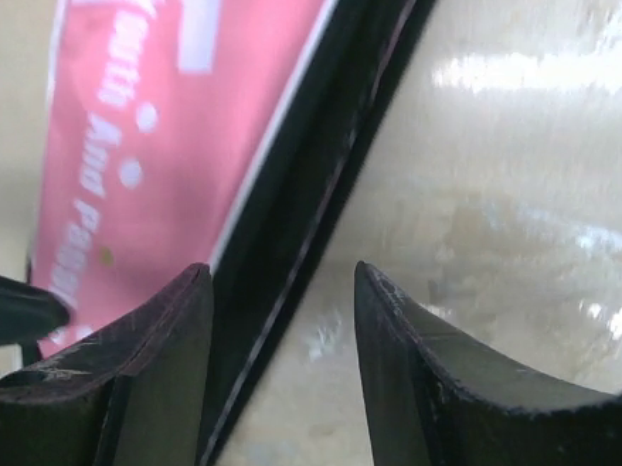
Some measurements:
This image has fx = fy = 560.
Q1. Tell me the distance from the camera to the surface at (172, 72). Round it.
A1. 22 centimeters

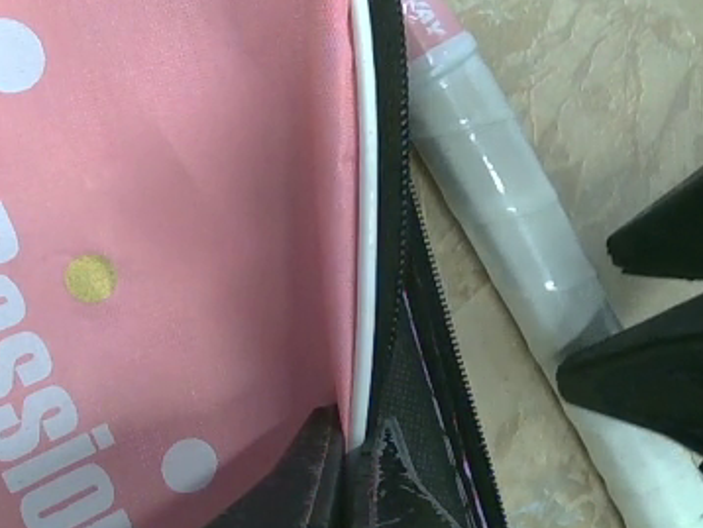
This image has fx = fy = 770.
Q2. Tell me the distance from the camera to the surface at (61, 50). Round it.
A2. 14 centimeters

